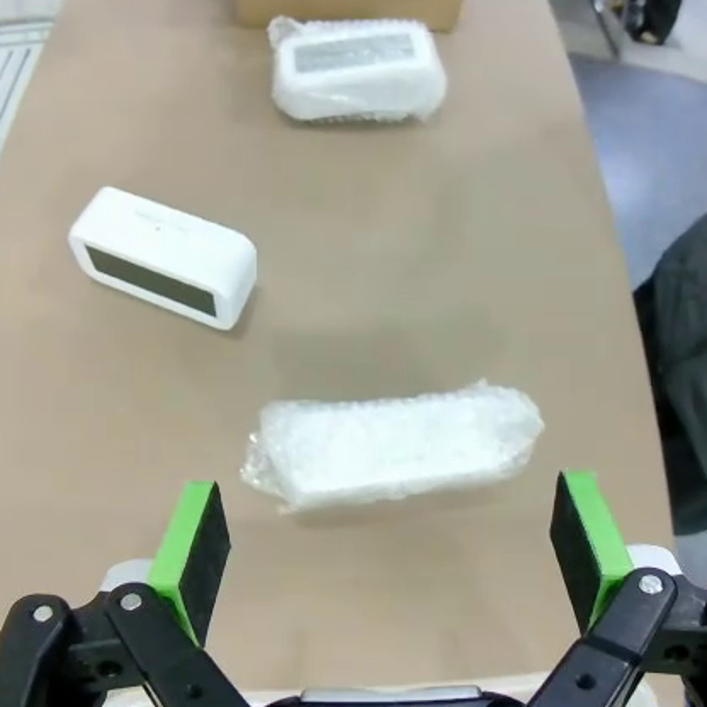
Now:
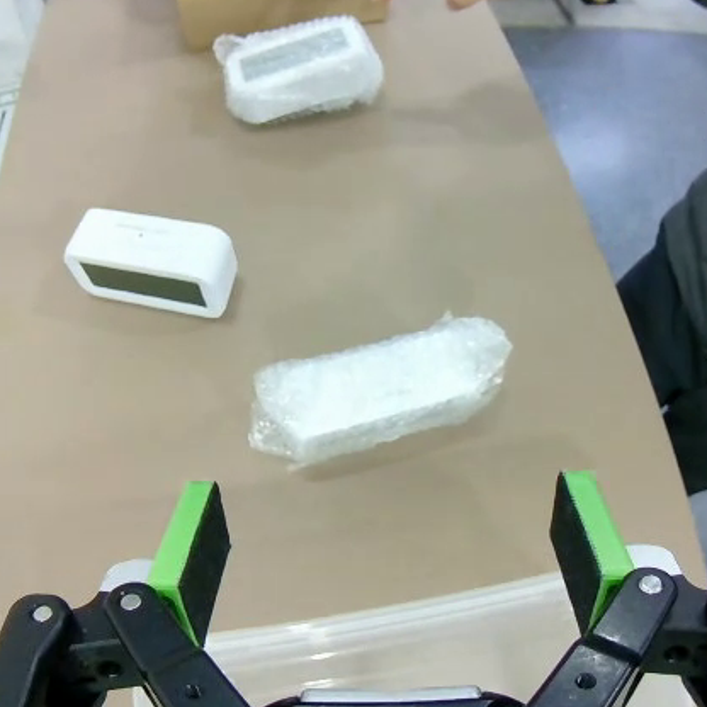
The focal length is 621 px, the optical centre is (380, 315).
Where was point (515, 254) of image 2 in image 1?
[552, 314]
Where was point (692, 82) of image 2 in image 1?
out of view
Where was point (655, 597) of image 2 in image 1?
on the gripper
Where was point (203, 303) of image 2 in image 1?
[213, 313]
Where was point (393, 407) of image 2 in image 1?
[409, 474]
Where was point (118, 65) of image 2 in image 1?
[159, 25]
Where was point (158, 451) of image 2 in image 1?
[142, 466]
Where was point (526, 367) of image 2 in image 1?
[544, 439]
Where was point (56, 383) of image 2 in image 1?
[40, 369]
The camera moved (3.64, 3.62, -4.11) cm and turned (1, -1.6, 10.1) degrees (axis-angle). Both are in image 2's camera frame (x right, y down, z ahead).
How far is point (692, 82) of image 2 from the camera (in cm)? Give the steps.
Match in image 1: out of view, so can't triangulate
Depth ~ 200.5 cm
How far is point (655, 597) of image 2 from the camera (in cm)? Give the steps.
Match in image 1: it moves with the camera, so can't triangulate
Depth ~ 8.7 cm
